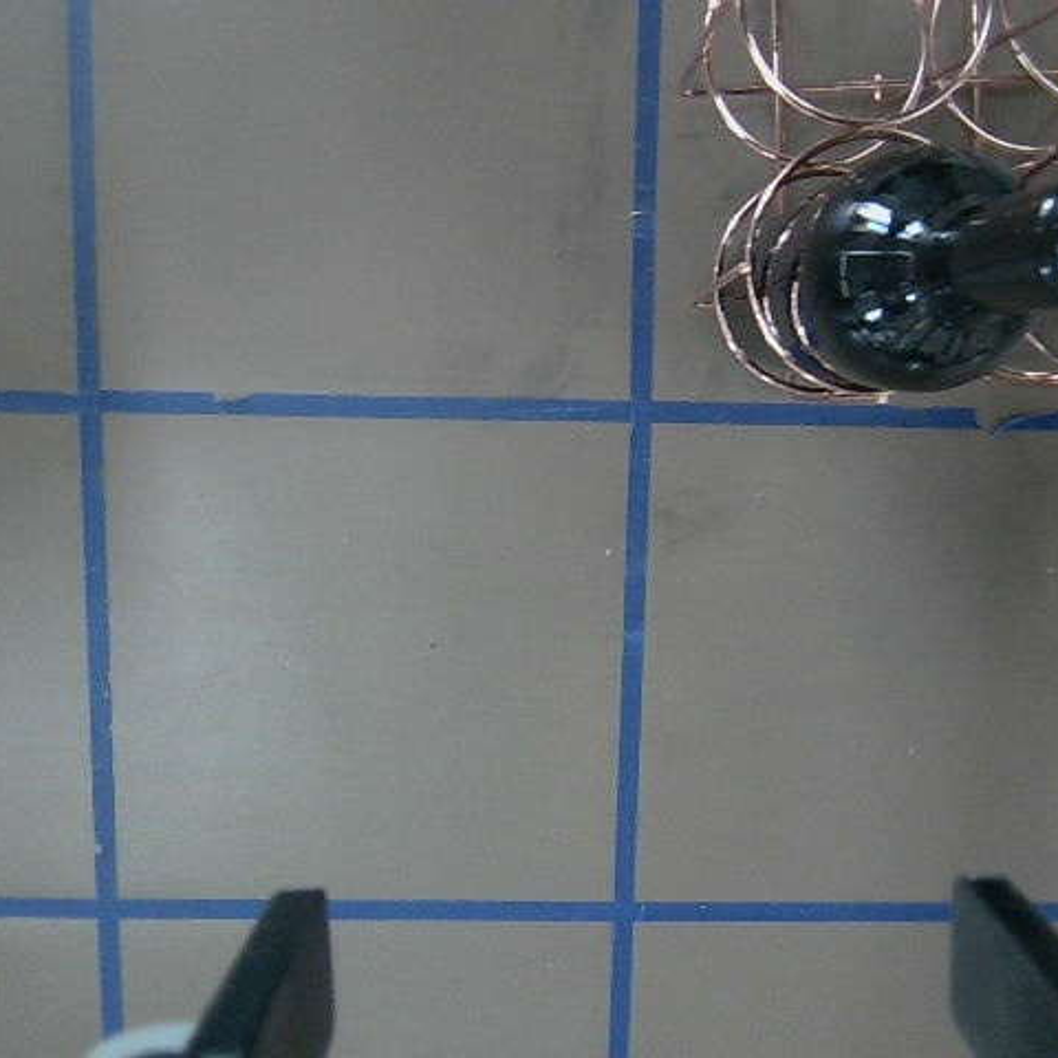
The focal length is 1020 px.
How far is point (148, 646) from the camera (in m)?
0.47
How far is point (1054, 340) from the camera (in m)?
0.46
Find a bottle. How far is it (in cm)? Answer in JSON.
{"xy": [922, 263], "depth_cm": 27.6}
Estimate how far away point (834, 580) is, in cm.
47.1
